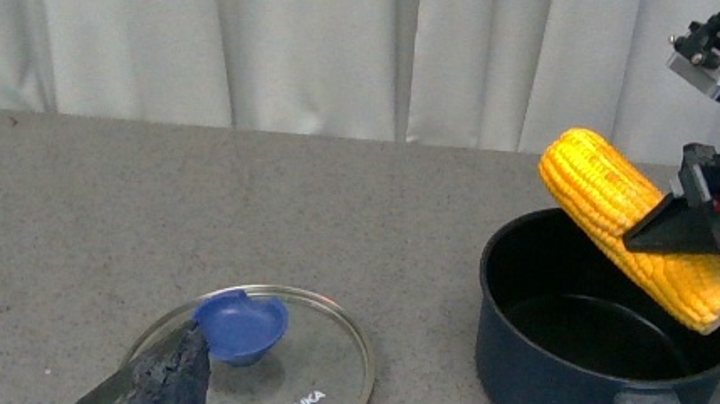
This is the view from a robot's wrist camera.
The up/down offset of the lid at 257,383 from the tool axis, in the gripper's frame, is 24.8 centimeters down.
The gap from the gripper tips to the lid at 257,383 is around 37.5 centimeters.
